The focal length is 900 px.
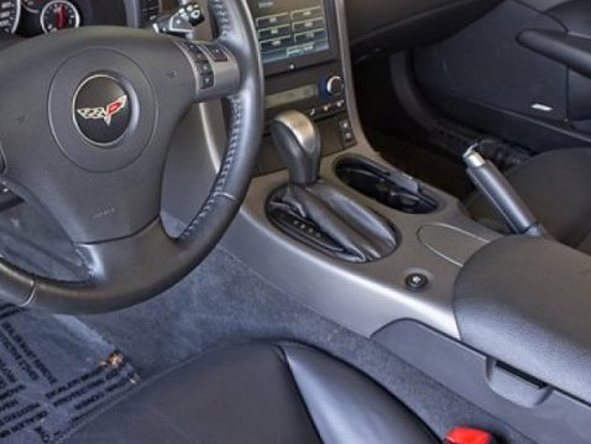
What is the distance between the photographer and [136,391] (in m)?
1.21

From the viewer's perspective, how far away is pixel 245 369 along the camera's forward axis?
1.21 metres

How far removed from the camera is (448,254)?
1.30m

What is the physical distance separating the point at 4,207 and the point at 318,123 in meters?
0.58

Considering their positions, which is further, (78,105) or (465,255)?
(465,255)

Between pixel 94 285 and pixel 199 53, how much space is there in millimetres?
310

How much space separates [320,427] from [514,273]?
321 millimetres

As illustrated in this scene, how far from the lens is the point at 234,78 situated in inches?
43.7

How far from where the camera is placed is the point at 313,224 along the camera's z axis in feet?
4.55

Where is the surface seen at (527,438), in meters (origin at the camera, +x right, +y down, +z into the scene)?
(0.28, 0.26, 1.12)

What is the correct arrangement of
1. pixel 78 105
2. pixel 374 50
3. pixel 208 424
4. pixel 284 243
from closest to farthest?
pixel 78 105 → pixel 208 424 → pixel 284 243 → pixel 374 50

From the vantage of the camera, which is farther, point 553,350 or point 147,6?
point 147,6

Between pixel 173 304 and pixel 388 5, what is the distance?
767mm

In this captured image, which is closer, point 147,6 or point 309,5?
point 147,6

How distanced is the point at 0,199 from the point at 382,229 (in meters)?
0.57

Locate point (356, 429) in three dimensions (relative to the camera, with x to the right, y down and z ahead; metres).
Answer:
(0.08, 0.27, 1.16)

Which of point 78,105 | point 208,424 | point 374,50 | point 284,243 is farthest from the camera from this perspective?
point 374,50

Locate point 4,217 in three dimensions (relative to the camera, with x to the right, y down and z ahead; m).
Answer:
(-0.61, -0.01, 1.84)

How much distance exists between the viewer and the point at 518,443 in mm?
1135

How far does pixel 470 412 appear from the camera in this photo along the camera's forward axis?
1.17 metres

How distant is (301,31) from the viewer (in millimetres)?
1563

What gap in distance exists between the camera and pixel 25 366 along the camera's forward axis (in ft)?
5.56

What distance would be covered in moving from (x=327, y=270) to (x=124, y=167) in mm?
392
